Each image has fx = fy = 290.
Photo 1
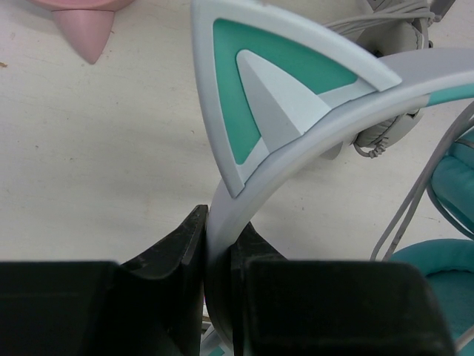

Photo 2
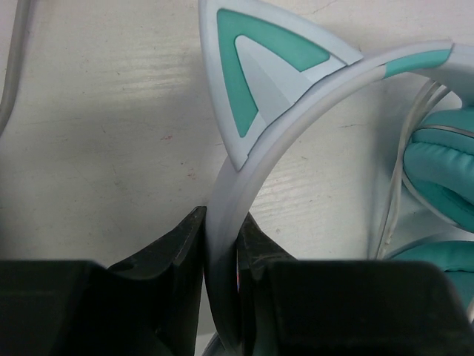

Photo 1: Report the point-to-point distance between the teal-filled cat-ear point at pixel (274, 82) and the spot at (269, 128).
0.012 m
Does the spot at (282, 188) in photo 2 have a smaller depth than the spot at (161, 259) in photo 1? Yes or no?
No
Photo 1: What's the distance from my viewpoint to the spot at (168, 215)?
0.316 m
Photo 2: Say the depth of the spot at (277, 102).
0.077 m
